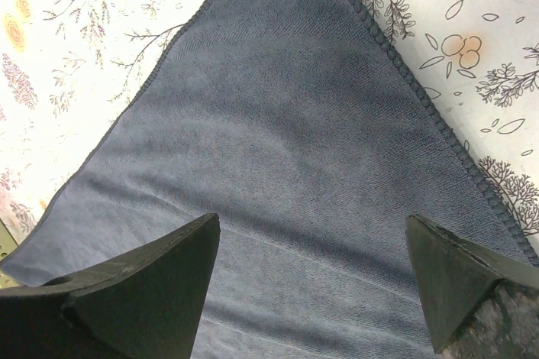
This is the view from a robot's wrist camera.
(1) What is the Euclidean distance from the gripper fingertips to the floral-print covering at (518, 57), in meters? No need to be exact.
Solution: Around 0.11 meters, I'd say.
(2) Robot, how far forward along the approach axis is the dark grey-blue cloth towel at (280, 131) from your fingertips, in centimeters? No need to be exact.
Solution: About 8 centimeters along the axis.
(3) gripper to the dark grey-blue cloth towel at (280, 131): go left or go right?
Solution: For the dark grey-blue cloth towel at (280, 131), it's left.
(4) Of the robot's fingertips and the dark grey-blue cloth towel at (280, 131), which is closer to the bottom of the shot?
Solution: The robot's fingertips are closer to the bottom edge than the dark grey-blue cloth towel at (280, 131).
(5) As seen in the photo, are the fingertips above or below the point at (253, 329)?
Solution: The fingertips appear above the point at (253, 329) in the photo.
